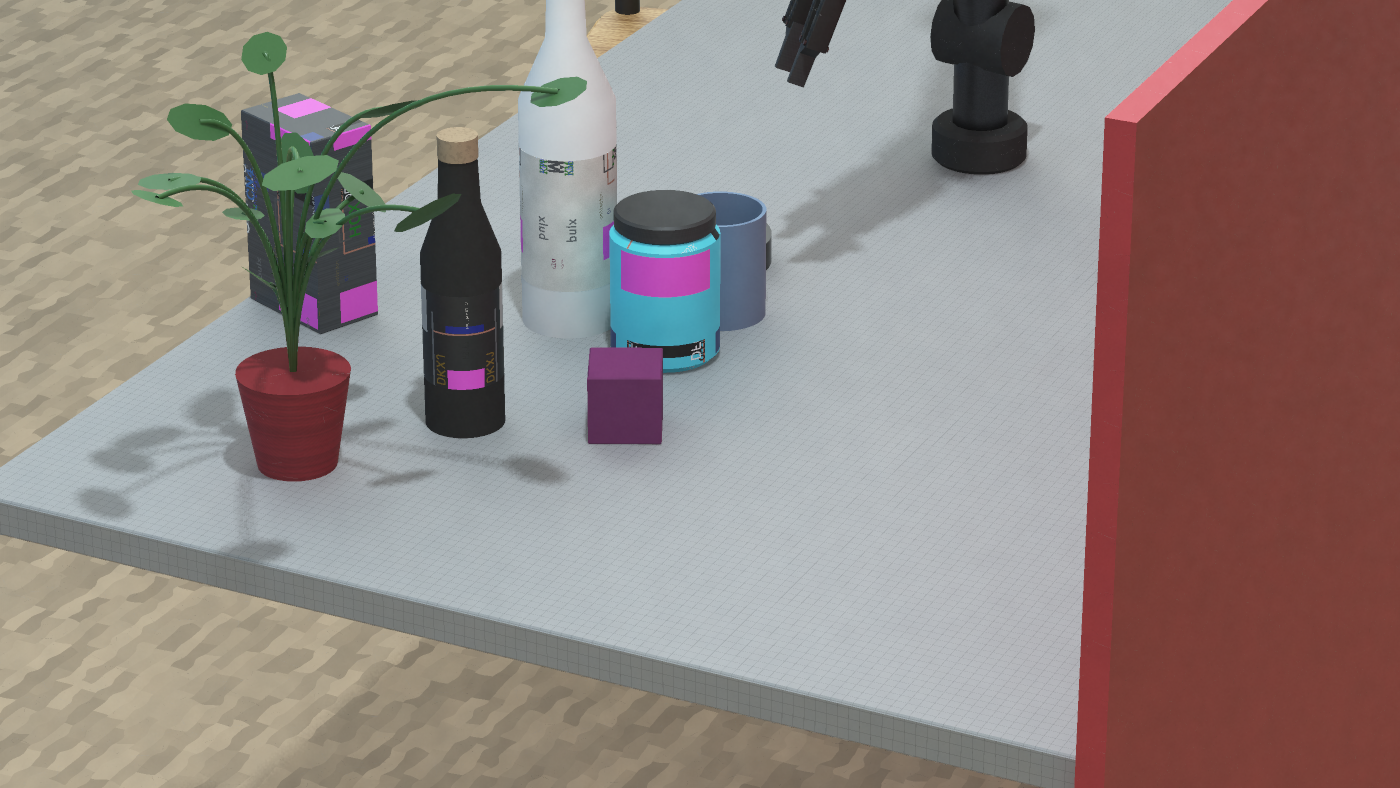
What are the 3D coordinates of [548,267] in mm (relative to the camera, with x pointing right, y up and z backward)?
(-118, 99, -3125)

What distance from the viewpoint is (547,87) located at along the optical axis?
2.75m

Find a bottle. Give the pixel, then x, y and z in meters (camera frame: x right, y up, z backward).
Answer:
(462, 301), at (-0.174, 0.068, -2.938)

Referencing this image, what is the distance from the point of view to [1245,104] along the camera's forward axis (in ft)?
8.36

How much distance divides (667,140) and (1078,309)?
492 mm

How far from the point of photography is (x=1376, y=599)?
3.11 meters

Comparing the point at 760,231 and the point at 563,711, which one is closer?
the point at 760,231

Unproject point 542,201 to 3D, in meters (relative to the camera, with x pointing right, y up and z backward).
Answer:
(-0.122, 0.149, -3.103)

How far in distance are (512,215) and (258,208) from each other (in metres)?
0.28

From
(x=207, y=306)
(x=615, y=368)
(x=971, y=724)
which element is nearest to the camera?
(x=971, y=724)

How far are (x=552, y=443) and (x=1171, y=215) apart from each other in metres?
0.68

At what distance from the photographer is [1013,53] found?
3.42 meters

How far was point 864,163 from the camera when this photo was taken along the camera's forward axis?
3478 millimetres

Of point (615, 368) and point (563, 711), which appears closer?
point (615, 368)

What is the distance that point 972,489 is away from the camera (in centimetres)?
290.8

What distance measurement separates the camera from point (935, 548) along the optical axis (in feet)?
9.27

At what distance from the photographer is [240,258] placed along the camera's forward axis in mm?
5021

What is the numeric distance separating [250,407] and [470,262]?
0.630 feet
